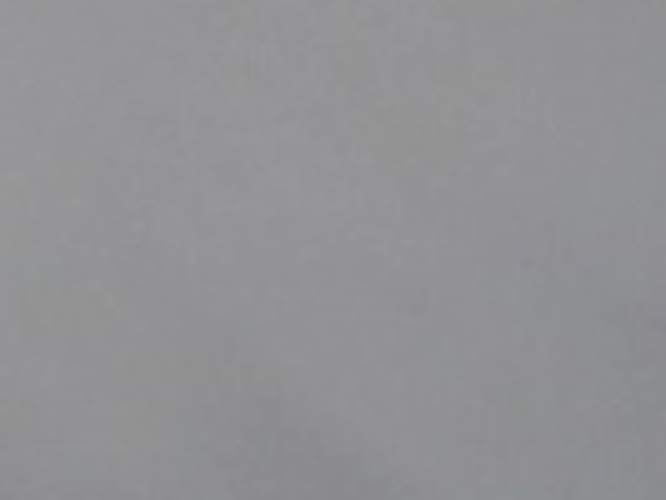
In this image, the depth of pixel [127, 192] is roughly 21.7 centimeters.
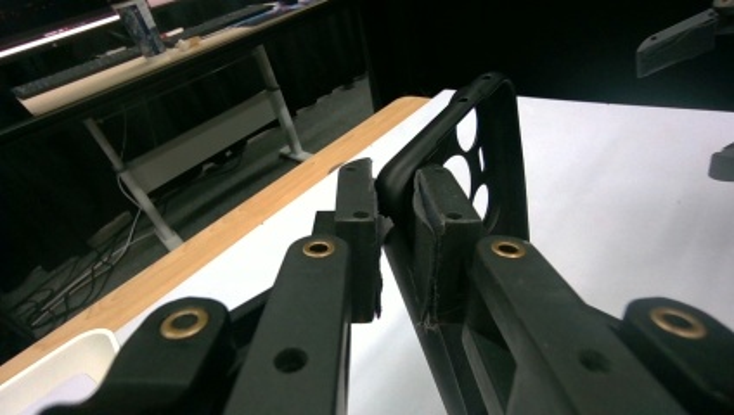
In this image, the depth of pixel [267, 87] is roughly 173.8 centimeters.
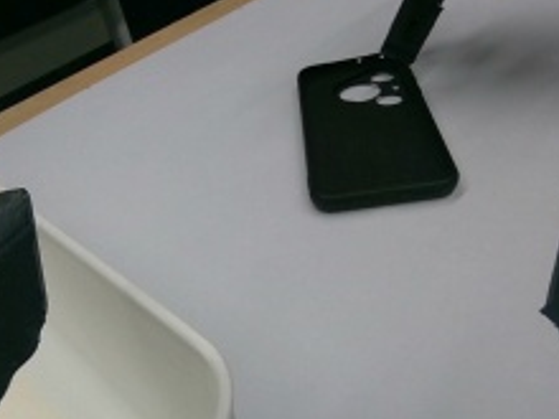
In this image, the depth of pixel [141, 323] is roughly 13.6 centimeters.
